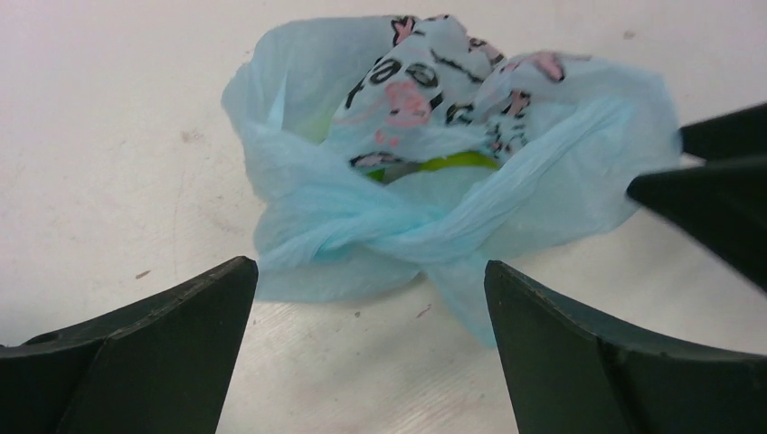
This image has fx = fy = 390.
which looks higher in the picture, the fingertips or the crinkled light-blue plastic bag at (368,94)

The crinkled light-blue plastic bag at (368,94).

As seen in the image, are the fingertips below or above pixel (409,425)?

Above.

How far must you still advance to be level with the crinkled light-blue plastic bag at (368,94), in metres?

0.140 metres.

